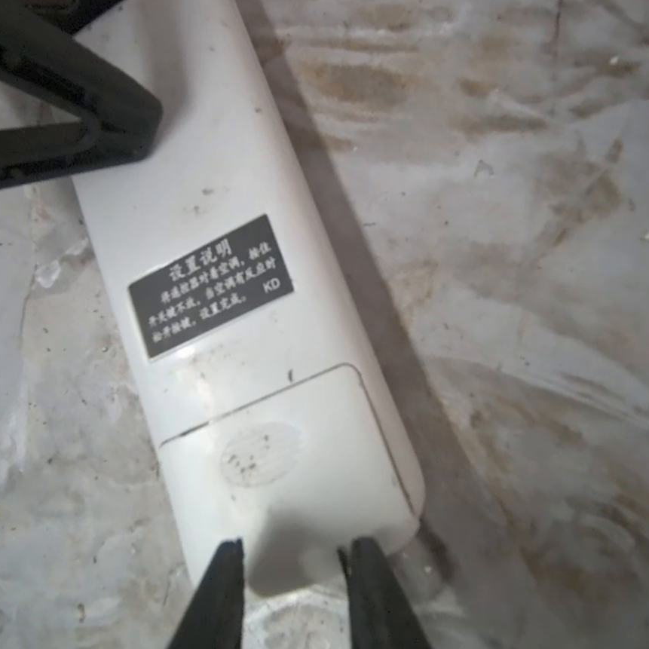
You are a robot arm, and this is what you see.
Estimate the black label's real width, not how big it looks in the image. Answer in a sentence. A grasp on the black label requires a jaw opening of about 1.7 cm.
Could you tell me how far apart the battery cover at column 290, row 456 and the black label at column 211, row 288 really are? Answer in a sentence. From the battery cover to the black label it is 3.7 cm.
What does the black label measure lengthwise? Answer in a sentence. Lengthwise, the black label comes in at around 3.7 cm.
